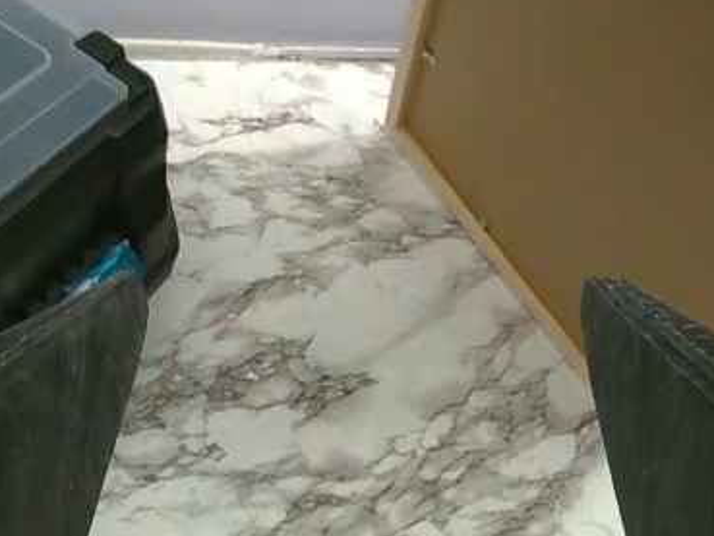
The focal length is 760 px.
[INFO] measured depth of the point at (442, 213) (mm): 670
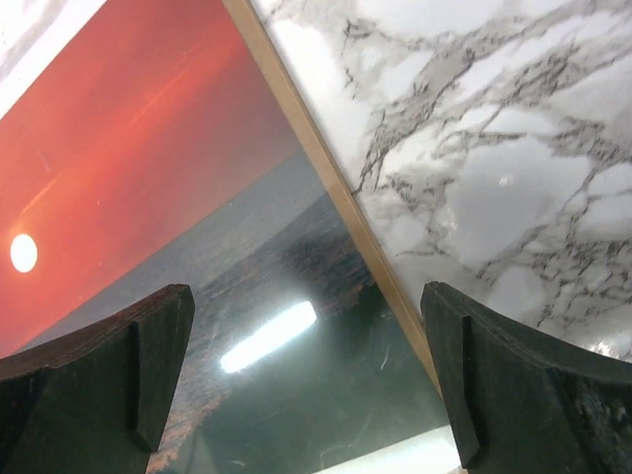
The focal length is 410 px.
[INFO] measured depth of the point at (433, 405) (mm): 169
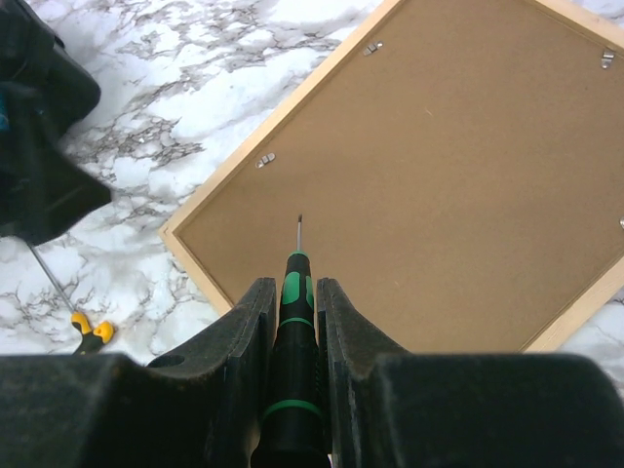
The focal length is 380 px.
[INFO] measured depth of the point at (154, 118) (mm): 470
